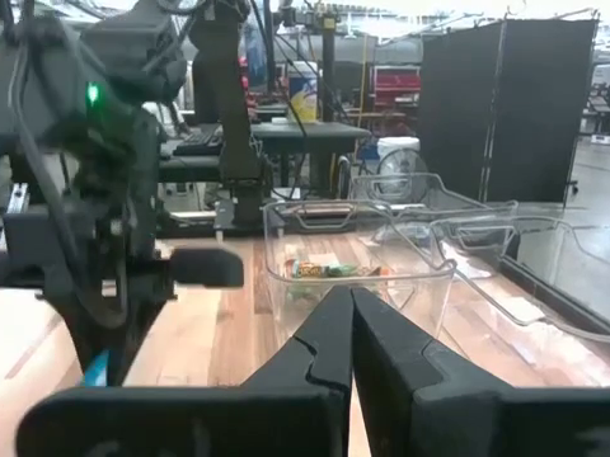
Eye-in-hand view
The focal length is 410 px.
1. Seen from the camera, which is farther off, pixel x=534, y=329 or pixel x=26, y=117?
pixel x=534, y=329
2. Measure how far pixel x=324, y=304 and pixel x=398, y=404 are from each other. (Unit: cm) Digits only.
3.3
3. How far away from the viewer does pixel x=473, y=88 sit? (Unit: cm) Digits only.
357.6
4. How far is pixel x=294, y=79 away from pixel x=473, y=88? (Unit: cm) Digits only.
268.2
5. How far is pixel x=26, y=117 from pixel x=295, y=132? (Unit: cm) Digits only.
99.4
